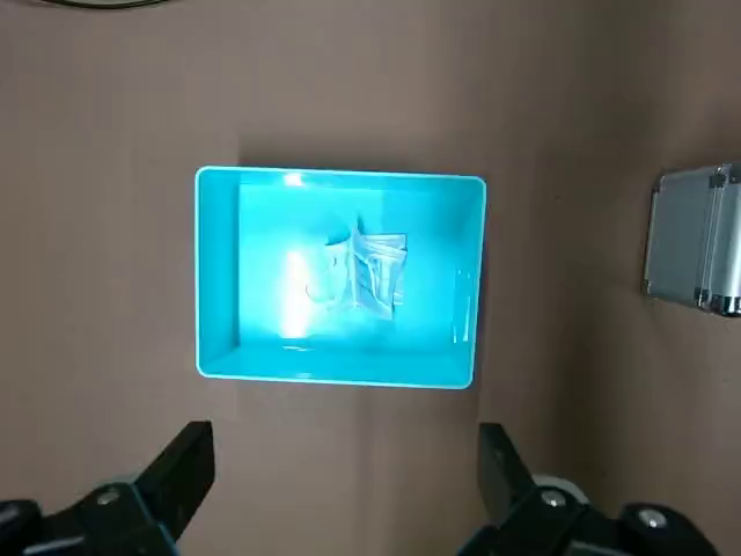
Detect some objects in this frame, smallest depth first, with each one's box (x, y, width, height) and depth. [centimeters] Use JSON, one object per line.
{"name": "silver metal case", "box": [644, 163, 97, 153], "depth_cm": 49.4}
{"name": "clear plastic packet", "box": [307, 229, 99, 91], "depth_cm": 57.8}
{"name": "blue plastic tray", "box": [196, 167, 290, 221], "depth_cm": 61.3}

